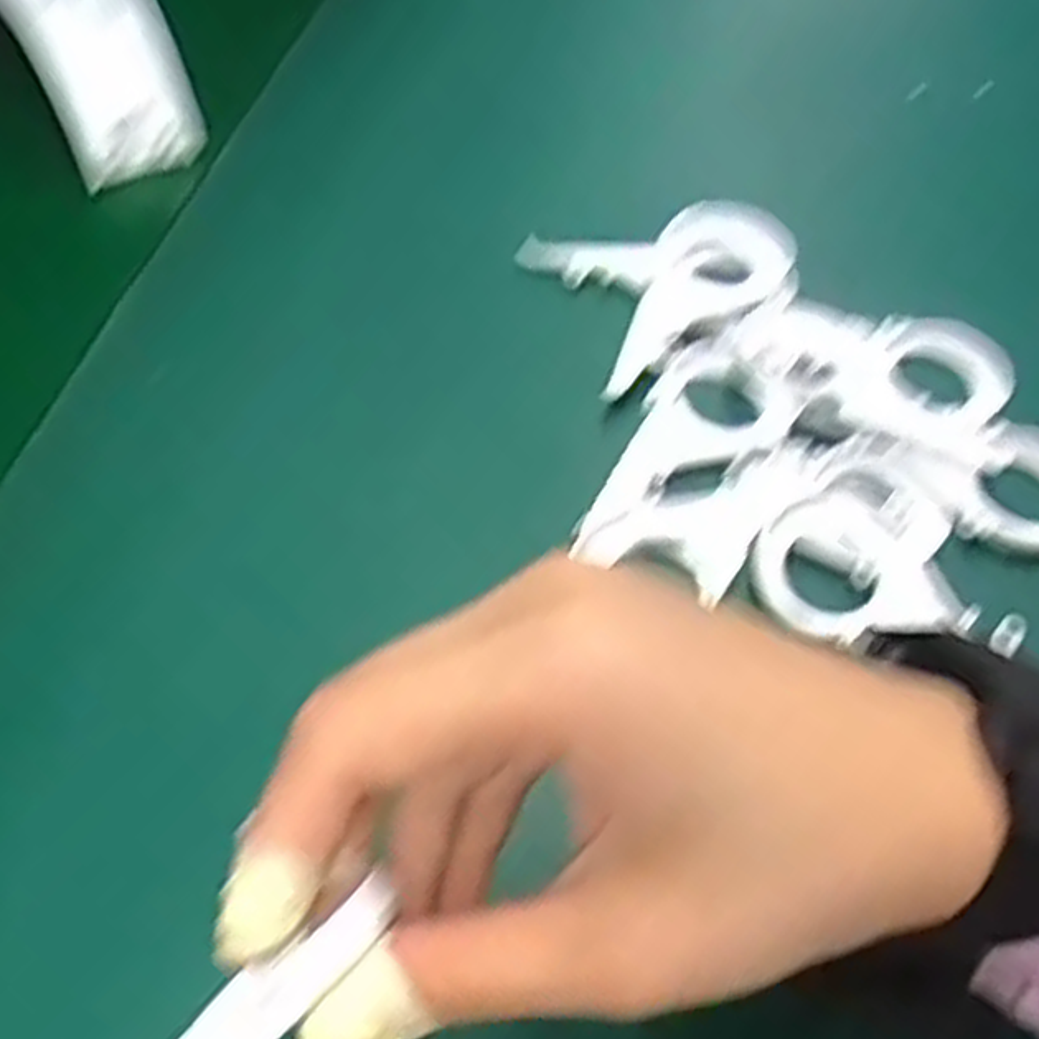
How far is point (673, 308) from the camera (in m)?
0.433
